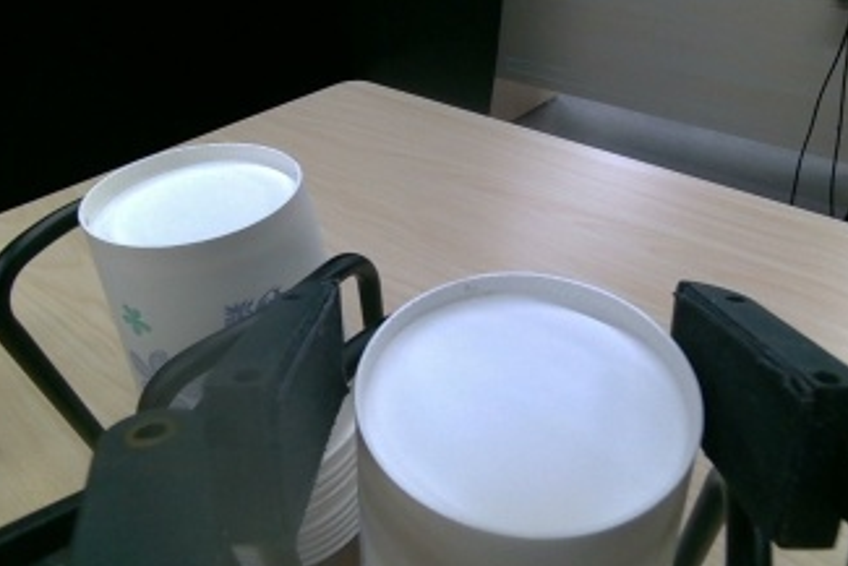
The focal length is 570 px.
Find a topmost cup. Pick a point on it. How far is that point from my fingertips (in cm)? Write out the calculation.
Where the fingertips would meet: at (500, 316), depth ≈ 11.2 cm
Topmost cup: at (528, 413), depth ≈ 8.0 cm
Forward = object depth - fingertip depth = 8.0 - 11.2 = -3.2 cm
Right of the fingertips ≈ 0.1 cm
Down from the fingertips ≈ 1.2 cm
Total distance = √(forward² + right² + down²) = √((-3.2)² + 0.1² + 1.2²) = 3.4 cm
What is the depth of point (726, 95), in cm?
133.9
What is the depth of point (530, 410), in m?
0.080
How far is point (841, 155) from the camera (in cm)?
125.8
